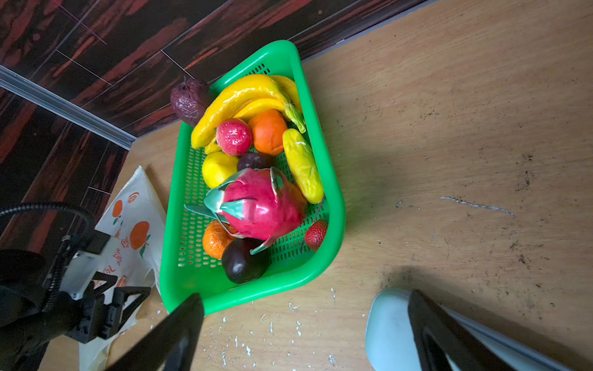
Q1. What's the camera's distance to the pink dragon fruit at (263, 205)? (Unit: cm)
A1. Around 25.4 cm.

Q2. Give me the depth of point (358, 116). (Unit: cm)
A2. Around 34.1 cm.

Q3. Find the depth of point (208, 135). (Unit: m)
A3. Around 0.372 m.

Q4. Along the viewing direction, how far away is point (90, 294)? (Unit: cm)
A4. Around 33.5 cm.

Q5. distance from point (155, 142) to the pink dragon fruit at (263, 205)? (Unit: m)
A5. Around 0.619 m.

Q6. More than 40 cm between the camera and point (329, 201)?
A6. No.

